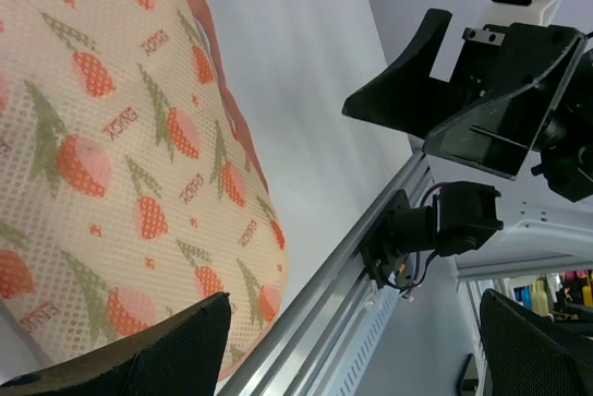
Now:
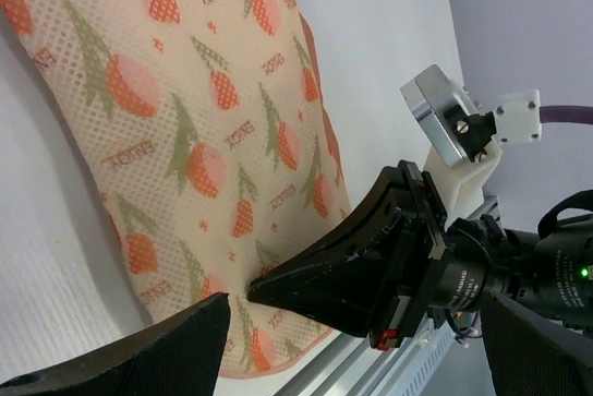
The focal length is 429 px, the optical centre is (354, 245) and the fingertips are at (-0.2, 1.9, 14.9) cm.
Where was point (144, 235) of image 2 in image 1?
[10, 250]
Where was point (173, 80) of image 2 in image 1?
[24, 64]
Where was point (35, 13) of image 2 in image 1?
out of view
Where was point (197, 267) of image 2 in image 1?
[95, 280]
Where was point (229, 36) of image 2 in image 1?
[93, 11]
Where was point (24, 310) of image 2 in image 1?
out of view
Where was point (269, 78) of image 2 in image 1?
[151, 58]
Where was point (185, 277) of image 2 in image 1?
[78, 294]
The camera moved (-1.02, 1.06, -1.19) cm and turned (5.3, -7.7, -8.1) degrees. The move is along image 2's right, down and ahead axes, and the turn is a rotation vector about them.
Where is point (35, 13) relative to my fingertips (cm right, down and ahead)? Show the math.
In image 1: out of view, so can't triangulate
Depth by eye ~ 17.7 cm
Right of the camera ~ -13.4 cm
Down from the camera ~ -9.7 cm
From the fingertips = (right, down, depth) - fingertips = (-13.4, -9.7, 17.7) - (-0.2, 1.9, 14.9) = (-13.2, -11.6, 2.8) cm
Would closing now pinch that exact spot? no
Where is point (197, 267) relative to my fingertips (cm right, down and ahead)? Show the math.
In image 1: (95, 280)
Lens distortion: too large to triangulate
Depth by eye ~ 23.3 cm
Right of the camera = (x - centre x) * depth / focal length = (197 - 354) * 23.3 / 429 = -8.5 cm
Down from the camera = (y - centre y) * depth / focal length = (267 - 245) * 23.3 / 429 = 1.2 cm
From the fingertips = (right, down, depth) - fingertips = (-8.5, 1.2, 23.3) - (-0.2, 1.9, 14.9) = (-8.3, -0.7, 8.4) cm
Would closing now pinch that exact spot? no
